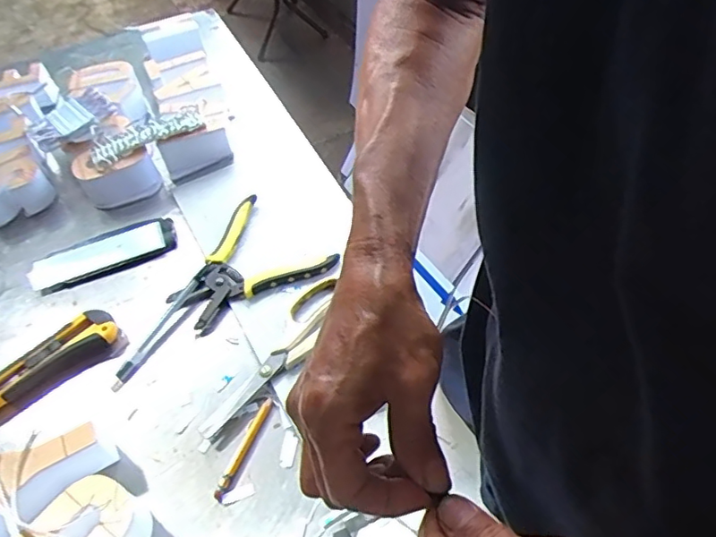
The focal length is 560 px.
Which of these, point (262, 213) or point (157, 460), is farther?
point (262, 213)

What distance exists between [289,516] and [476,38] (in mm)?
383

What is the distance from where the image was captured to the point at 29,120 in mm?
733

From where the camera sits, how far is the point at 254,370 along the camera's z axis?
0.52 m

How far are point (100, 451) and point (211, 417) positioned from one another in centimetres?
9.4

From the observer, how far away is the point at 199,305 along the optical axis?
57.6cm

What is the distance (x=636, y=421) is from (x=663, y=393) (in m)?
0.02

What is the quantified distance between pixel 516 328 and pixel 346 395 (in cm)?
9.4

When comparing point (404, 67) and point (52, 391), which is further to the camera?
point (52, 391)

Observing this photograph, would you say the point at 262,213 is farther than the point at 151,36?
No

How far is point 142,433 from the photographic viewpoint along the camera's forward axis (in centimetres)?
49.3

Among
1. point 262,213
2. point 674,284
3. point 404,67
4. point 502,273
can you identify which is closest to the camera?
point 674,284

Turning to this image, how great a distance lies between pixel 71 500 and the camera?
419 mm

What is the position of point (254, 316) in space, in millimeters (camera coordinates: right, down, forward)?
(-102, 47, 559)

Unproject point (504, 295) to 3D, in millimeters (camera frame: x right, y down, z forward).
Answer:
(77, 14, 292)

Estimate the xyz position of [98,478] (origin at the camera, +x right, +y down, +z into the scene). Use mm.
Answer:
(-195, 158, 430)

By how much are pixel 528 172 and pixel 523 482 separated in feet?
0.56

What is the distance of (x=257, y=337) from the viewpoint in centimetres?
54.0

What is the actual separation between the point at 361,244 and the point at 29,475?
33.2 centimetres

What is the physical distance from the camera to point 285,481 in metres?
0.45

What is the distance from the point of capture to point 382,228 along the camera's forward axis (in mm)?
298

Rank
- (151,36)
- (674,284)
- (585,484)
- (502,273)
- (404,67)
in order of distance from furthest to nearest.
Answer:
(151,36) > (404,67) > (502,273) > (585,484) > (674,284)

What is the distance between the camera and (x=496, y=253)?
30.3 cm
